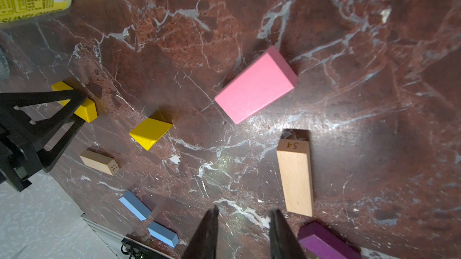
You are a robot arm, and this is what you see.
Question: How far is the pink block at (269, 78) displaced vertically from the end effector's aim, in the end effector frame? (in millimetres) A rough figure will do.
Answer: up 41 mm

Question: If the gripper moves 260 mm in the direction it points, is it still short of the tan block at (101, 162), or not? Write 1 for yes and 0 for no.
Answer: 0

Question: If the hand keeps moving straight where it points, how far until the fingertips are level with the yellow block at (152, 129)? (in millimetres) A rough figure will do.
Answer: 121 mm

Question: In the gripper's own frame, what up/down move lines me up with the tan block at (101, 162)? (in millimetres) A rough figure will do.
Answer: down 146 mm

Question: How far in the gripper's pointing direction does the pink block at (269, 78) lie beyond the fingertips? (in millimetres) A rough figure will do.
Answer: 66 mm

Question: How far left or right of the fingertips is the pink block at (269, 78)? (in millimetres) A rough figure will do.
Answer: right 17 mm

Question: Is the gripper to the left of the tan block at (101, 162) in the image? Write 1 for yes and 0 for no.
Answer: 0

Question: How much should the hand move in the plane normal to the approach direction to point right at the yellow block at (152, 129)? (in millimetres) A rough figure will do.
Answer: left 101 mm and down 35 mm

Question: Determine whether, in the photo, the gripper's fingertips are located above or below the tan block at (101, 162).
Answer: below

